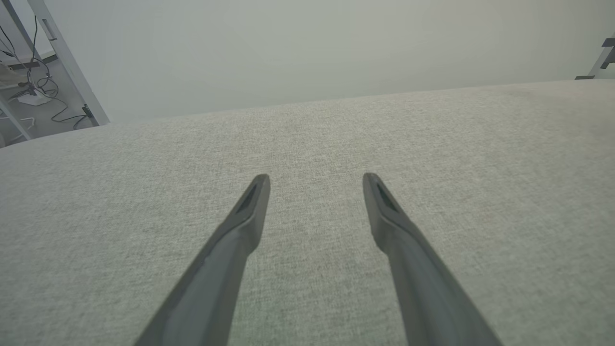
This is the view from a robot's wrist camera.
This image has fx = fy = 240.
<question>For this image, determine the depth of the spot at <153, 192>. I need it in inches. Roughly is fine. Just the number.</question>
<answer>6</answer>
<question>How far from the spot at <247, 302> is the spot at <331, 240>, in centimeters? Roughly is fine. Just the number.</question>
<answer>5</answer>
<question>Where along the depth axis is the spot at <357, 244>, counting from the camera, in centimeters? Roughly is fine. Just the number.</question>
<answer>12</answer>
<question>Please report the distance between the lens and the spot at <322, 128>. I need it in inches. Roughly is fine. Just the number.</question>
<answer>8</answer>
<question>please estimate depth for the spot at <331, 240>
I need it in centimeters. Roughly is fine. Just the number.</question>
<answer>12</answer>
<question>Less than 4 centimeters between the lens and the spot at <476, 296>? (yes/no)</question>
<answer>No</answer>
